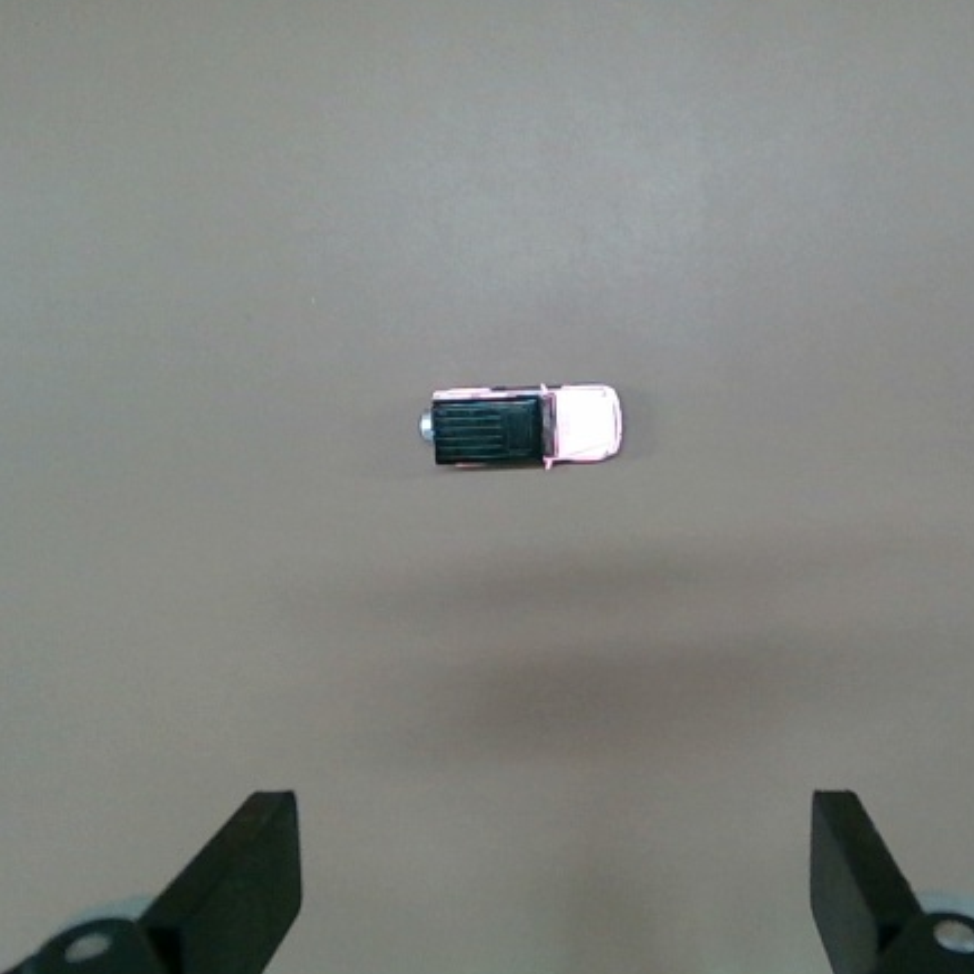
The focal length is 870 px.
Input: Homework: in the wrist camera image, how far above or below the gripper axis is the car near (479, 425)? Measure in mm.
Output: 62 millimeters up
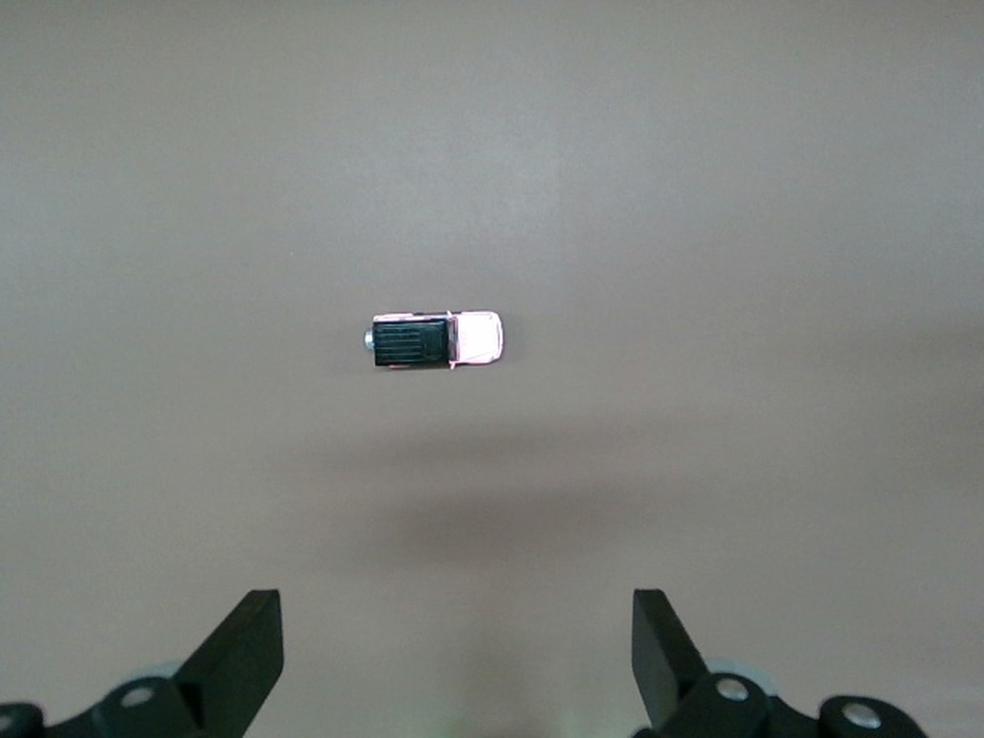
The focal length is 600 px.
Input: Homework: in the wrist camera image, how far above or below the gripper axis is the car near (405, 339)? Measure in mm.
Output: 62 millimeters up
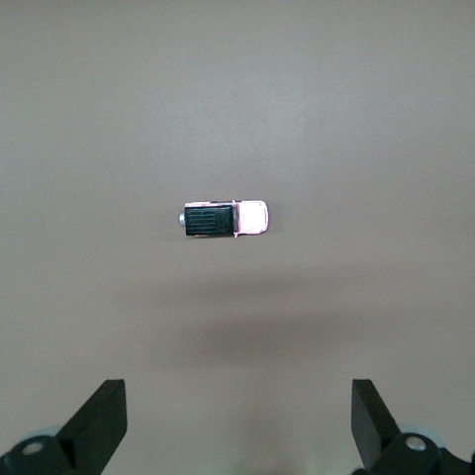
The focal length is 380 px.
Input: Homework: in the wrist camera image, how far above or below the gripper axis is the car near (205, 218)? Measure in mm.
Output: 62 millimeters up
